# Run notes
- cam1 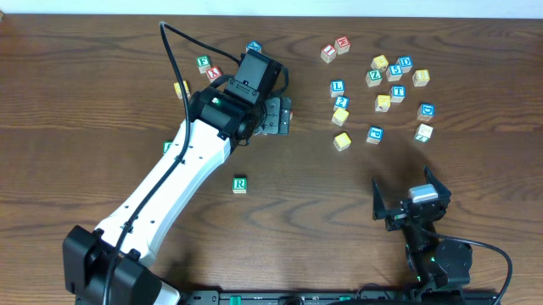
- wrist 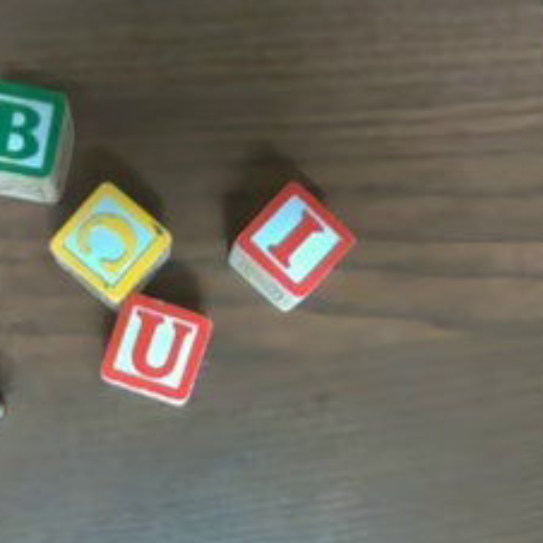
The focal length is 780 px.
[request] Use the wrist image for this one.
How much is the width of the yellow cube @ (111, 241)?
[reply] about 1.3 inches
